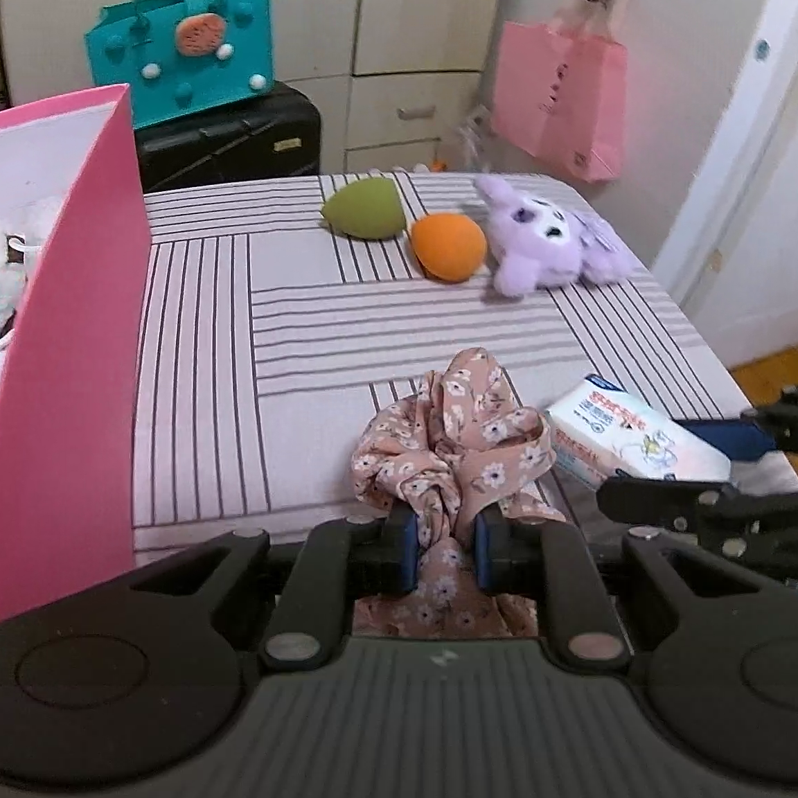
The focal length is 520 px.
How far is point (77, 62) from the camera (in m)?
0.612
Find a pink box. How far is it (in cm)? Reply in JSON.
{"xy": [68, 336], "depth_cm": 13.4}
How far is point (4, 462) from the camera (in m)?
0.083
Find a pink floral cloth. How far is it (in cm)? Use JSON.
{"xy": [456, 433], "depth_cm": 14.1}
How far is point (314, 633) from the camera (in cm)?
6.2
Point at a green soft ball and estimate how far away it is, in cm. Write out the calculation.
Pixel: (362, 208)
Edge pixels: (322, 217), (402, 204)
Apparent size = sqrt((402 - 322)^2 + (217 - 204)^2) = 81 px
Physical size ≈ 5.2 cm
Distance = focal length * physical size / apparent size = 520 * 5.2 / 81 = 33.4 cm
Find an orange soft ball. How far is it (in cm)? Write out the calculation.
Pixel: (448, 246)
Edge pixels: (409, 247), (487, 247)
Apparent size = 487 - 409 = 78 px
Physical size ≈ 4.6 cm
Distance = focal length * physical size / apparent size = 520 * 4.6 / 78 = 30.7 cm
